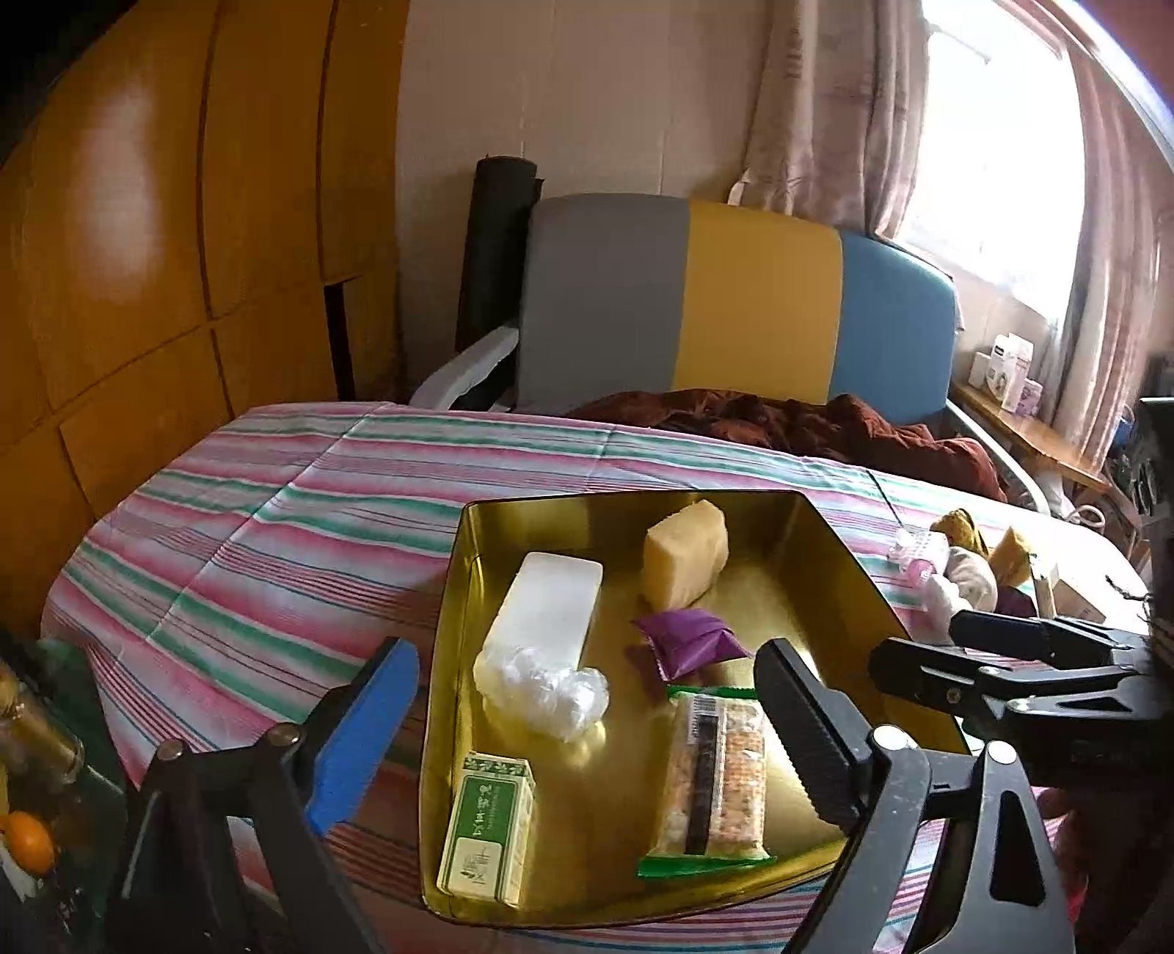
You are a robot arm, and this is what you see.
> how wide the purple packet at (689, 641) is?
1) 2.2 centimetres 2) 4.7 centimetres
2)
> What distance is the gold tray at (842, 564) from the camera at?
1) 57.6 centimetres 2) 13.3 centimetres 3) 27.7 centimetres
3)
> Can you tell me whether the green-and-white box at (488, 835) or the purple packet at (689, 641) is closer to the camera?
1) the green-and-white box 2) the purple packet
1)
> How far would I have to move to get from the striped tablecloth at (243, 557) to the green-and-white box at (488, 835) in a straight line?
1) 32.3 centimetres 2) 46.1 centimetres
1)
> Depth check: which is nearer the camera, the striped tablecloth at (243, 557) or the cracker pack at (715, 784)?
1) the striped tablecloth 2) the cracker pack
2)
